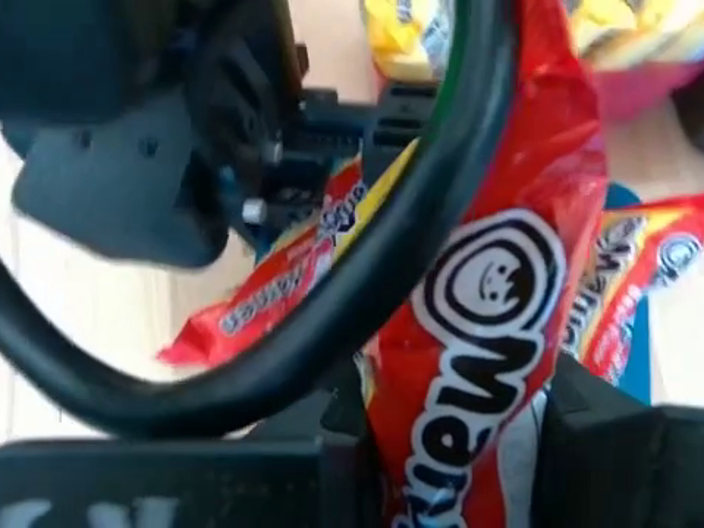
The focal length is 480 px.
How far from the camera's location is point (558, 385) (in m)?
0.071

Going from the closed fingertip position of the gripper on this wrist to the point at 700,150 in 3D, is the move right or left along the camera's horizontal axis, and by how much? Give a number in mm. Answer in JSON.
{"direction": "right", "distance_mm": 204}

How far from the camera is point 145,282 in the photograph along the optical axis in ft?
0.964

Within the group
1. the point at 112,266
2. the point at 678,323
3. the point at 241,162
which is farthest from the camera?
the point at 112,266

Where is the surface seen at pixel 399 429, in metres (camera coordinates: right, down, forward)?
(0.007, 0.024, 0.069)

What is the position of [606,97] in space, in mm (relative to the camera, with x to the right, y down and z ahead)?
(143, -93, 260)

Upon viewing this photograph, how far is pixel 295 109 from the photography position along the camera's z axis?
0.578ft

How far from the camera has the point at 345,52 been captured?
32.6cm

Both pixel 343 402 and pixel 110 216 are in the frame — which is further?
pixel 110 216

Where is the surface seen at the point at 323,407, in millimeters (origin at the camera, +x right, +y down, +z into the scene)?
(-4, 20, 66)

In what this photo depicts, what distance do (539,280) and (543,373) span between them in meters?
0.014

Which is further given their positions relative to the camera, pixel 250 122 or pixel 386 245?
pixel 250 122

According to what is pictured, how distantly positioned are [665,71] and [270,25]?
0.210 metres

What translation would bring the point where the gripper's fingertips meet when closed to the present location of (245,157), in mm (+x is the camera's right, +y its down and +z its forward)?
(-49, -52, 44)

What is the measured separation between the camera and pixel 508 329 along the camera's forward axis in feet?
0.210

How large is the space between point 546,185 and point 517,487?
0.046 meters

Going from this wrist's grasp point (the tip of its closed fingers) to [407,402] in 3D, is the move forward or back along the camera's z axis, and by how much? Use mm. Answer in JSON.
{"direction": "back", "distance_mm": 41}

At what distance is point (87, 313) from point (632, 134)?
0.356 m

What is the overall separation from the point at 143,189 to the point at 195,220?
0.57 inches

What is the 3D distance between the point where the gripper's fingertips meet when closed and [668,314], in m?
0.230

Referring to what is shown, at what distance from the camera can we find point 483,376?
0.066 metres

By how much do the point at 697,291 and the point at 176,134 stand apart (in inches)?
11.46

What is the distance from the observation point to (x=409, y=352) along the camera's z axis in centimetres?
6.6

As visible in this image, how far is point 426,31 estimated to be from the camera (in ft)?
0.719

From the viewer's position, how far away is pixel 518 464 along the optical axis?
71 millimetres

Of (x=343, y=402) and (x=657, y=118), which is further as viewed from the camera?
(x=657, y=118)

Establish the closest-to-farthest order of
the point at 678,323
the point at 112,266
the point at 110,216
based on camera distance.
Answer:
the point at 110,216
the point at 678,323
the point at 112,266
